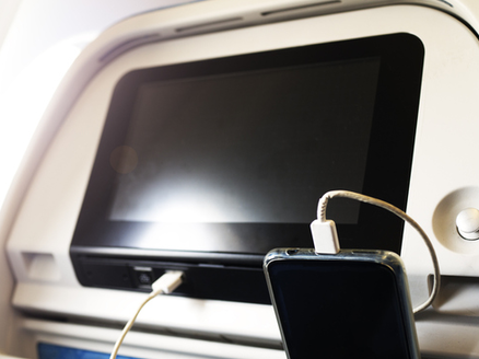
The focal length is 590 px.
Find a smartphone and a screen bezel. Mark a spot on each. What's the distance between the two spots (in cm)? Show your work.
Smartphone: at (349, 334), depth ≈ 32.6 cm
Screen bezel: at (271, 236), depth ≈ 39.3 cm
Gap across the image ≈ 6.1 cm
Depth gap = 39.3 - 32.6 = 6.7 cm
Distance = sqrt(gap across the image^2 + depth gap^2) = sqrt(6.1^2 + 6.7^2) = 9.1 cm
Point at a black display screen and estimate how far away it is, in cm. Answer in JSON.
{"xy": [254, 152], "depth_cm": 42.7}
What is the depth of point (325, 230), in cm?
30.7
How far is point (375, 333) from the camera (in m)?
0.319
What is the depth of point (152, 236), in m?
0.438
